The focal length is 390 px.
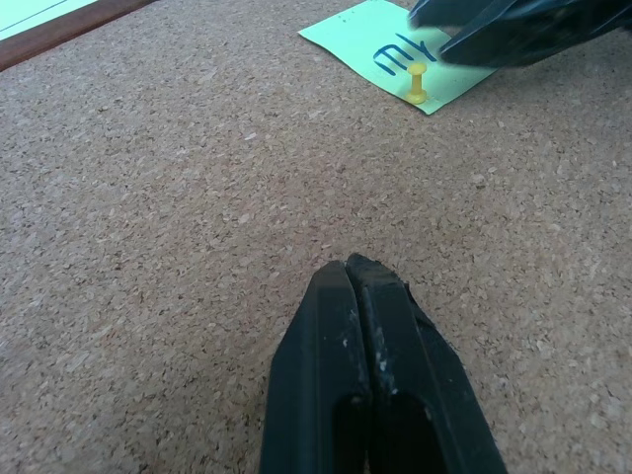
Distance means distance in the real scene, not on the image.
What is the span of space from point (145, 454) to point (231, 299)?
0.04 meters

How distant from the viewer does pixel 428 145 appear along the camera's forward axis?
0.441 ft

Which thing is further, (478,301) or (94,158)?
(94,158)

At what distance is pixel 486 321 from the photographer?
99 millimetres

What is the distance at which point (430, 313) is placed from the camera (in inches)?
3.96

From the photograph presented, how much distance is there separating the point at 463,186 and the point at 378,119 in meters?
0.04

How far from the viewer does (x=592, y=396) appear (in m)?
0.09

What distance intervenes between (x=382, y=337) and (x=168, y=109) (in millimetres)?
123

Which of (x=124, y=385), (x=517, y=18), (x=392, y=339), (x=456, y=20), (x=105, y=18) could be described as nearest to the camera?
(x=392, y=339)

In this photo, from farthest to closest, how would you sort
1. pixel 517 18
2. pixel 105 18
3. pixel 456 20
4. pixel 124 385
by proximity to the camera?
1. pixel 105 18
2. pixel 456 20
3. pixel 517 18
4. pixel 124 385

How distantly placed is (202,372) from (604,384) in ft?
0.31

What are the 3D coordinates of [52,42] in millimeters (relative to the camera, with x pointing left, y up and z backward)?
(116, 89, -171)

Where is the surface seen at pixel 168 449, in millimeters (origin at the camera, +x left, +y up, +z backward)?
(32, -45, -84)

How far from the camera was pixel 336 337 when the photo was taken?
0.218 feet

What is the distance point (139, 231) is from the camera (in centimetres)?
11.6

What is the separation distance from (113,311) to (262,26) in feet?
0.47

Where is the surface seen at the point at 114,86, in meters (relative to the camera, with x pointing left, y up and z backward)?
(0.080, 0.062, -0.154)

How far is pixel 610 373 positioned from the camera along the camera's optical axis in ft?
0.30

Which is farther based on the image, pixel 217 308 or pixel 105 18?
pixel 105 18

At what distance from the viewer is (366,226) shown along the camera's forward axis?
0.12 metres

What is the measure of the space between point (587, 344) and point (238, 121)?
0.415 ft

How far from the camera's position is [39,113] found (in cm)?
14.6

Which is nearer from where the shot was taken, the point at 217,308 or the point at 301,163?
the point at 217,308
